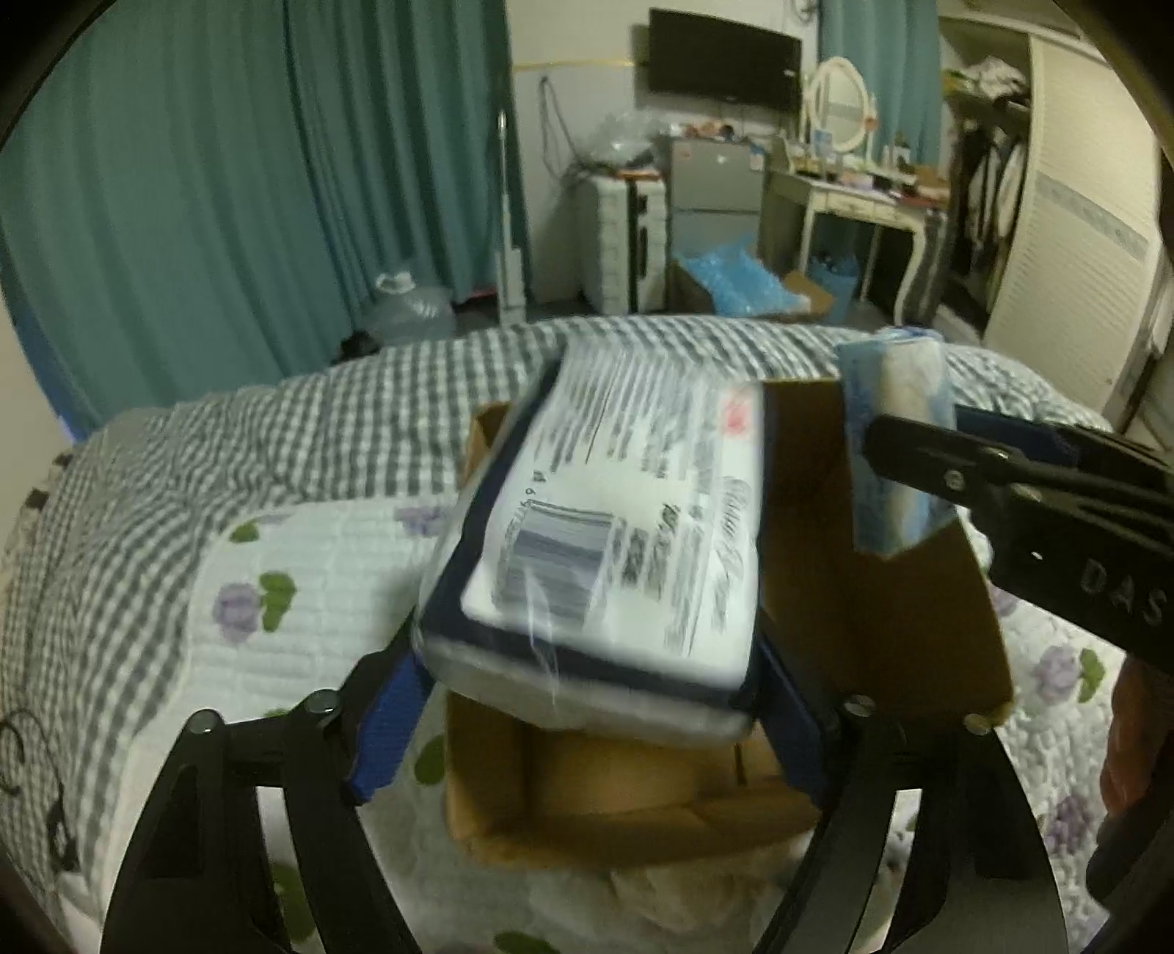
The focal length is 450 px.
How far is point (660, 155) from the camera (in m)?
1.315
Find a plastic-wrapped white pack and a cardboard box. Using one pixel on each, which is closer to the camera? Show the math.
Plastic-wrapped white pack: pixel (588, 594), depth ≈ 9.6 cm
Cardboard box: pixel (907, 630), depth ≈ 18.6 cm
Comparison: 9.6 < 18.6
Closer: plastic-wrapped white pack
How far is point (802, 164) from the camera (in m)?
1.403
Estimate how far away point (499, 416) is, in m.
0.206
